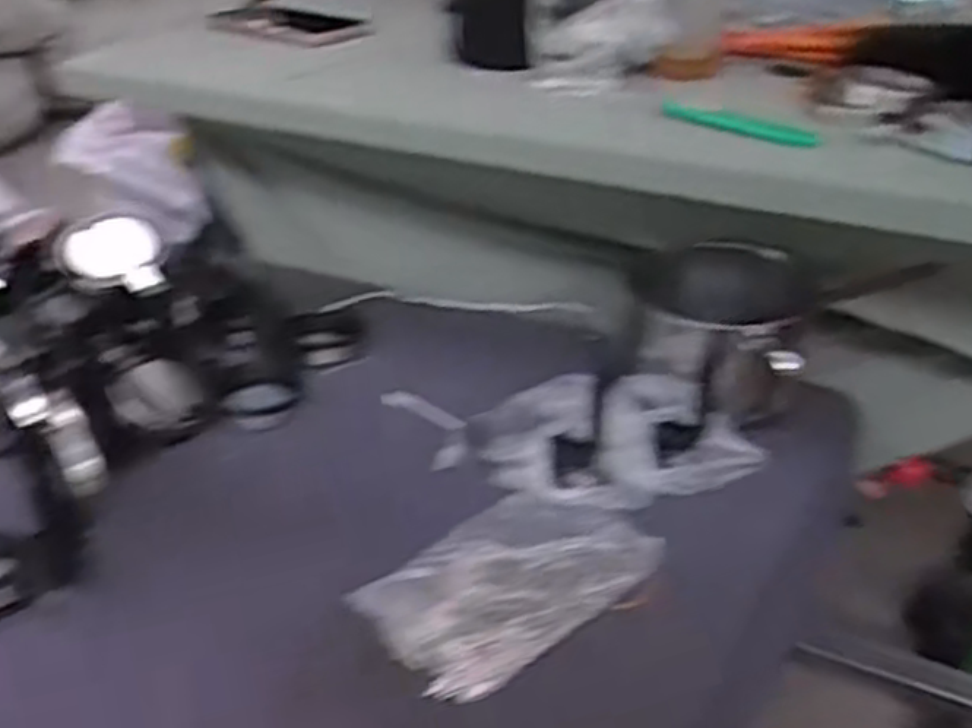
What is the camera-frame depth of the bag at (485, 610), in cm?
62.9
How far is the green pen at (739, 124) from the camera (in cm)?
70.2
